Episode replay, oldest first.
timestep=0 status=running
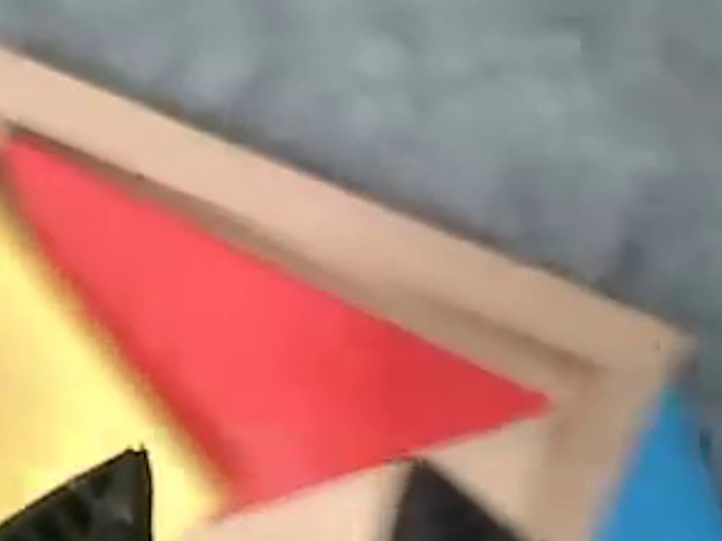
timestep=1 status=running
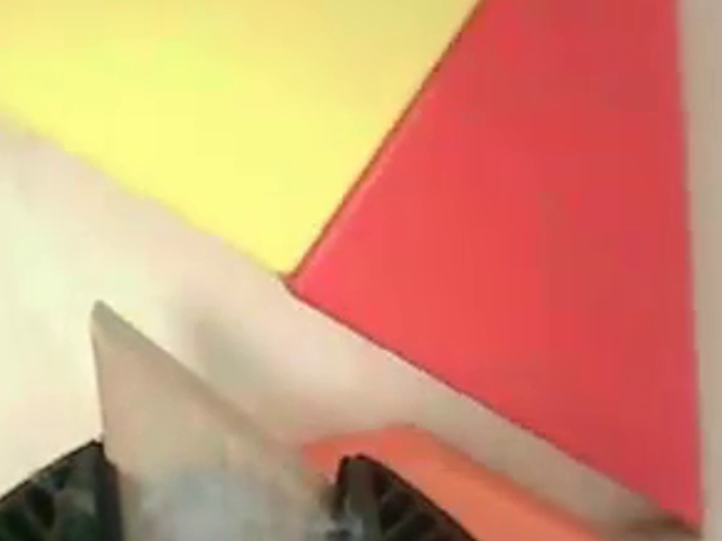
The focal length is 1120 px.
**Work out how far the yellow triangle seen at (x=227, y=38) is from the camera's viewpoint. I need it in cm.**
12.4cm.

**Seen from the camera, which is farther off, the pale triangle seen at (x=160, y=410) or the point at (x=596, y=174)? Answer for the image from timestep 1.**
The point at (x=596, y=174).

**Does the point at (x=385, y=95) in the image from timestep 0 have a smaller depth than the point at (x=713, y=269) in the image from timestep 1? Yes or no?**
No.

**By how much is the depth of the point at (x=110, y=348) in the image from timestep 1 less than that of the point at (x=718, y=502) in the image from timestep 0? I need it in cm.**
5.4cm.

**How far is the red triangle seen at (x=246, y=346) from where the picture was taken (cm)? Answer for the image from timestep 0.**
17.2cm.

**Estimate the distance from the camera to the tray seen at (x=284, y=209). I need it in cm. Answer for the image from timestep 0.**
17.4cm.

